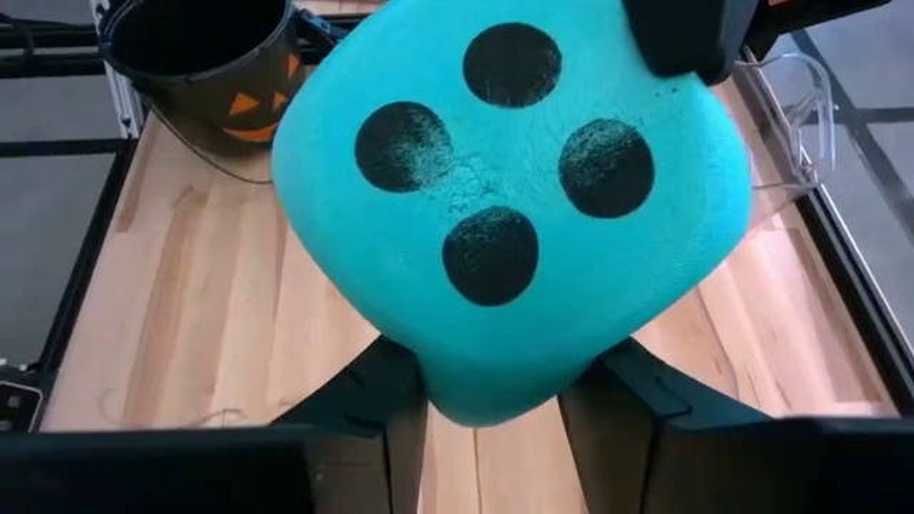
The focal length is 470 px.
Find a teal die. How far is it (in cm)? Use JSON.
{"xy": [644, 93], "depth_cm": 8.0}
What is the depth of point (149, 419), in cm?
39.1
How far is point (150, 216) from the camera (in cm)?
49.3
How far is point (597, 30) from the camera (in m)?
0.080
